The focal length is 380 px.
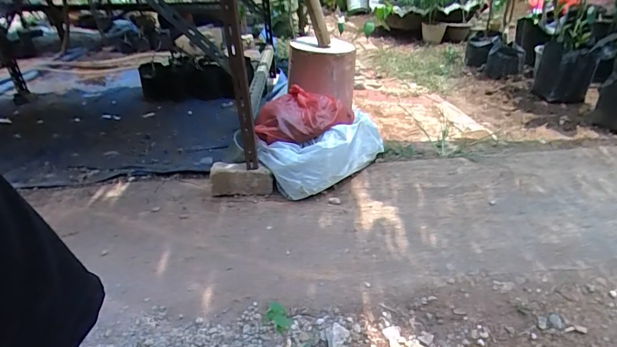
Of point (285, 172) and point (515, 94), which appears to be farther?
point (515, 94)

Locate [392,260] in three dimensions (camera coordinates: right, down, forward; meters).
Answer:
(0.219, 0.228, 0.988)

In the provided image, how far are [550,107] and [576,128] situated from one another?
311 mm

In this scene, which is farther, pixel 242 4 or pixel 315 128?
pixel 242 4

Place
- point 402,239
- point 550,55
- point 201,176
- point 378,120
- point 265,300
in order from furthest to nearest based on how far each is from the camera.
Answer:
point 550,55 → point 378,120 → point 201,176 → point 402,239 → point 265,300

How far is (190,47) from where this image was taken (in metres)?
2.419

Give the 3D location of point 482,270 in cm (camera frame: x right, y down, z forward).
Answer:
(43.4, 24.1, 94.5)

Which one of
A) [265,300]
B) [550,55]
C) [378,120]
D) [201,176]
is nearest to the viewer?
[265,300]

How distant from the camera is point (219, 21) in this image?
2688 millimetres

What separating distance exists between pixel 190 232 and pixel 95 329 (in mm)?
356

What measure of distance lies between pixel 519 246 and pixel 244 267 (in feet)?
2.427

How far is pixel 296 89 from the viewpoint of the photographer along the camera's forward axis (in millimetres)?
1360

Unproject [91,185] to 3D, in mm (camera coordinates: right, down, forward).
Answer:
(-769, 44, 1342)

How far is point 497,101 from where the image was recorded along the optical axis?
234.9 cm

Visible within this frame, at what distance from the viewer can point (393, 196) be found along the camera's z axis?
1225mm

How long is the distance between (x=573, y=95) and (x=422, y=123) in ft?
3.369

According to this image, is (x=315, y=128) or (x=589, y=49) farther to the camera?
(x=589, y=49)

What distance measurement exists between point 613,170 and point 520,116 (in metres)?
0.669

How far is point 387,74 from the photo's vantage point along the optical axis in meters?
2.787

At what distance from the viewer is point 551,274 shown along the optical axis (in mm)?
942

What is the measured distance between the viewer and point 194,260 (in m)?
1.001

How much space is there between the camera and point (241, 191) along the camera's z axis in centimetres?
123.7

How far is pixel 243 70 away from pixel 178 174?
19.70 inches
